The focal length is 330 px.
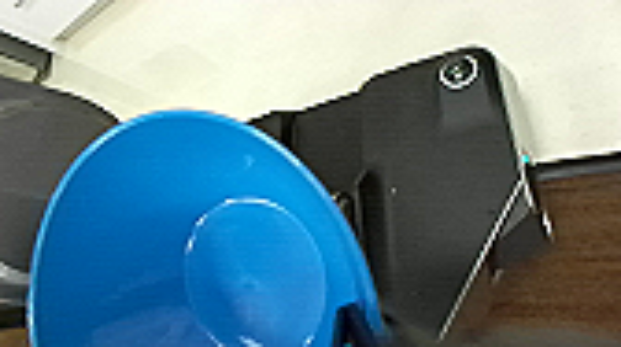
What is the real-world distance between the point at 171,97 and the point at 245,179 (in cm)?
142.8

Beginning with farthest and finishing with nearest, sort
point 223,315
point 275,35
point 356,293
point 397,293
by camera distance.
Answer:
point 275,35, point 397,293, point 223,315, point 356,293

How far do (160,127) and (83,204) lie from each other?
2.38 inches

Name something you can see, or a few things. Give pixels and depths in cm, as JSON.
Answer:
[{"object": "blue bowl", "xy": [197, 245], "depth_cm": 20.2}]

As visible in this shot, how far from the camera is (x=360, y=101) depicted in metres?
0.620

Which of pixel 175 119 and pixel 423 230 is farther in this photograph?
pixel 423 230

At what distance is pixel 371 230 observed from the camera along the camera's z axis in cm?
52.4

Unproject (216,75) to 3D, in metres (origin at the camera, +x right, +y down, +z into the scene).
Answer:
(-0.367, -0.386, 1.314)

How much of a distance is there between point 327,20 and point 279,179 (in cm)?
103.2

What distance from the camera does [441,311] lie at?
426 millimetres

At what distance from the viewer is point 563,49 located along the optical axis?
2.328 feet

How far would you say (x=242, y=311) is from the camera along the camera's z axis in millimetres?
191

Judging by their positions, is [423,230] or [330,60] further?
[330,60]

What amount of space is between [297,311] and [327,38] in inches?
39.66

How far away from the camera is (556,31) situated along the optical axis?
2.382 ft

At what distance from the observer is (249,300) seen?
0.189 m

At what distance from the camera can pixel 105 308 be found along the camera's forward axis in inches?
7.07

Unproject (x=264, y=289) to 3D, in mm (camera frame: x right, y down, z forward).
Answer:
(-25, 64, 184)
